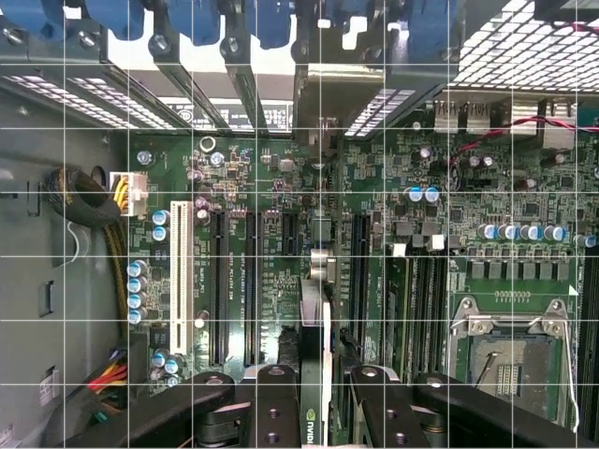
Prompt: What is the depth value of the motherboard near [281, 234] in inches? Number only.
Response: 8.5

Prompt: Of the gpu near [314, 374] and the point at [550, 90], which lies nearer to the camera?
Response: gpu near [314, 374]

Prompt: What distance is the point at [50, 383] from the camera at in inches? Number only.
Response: 6.2

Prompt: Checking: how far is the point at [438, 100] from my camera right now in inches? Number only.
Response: 7.7

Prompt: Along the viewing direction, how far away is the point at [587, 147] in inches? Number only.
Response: 8.6

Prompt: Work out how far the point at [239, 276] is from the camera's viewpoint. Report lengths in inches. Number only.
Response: 8.5

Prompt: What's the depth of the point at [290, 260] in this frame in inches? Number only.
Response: 8.5

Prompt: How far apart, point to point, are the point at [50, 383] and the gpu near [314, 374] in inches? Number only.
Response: 4.7

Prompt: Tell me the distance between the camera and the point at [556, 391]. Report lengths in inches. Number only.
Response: 8.8

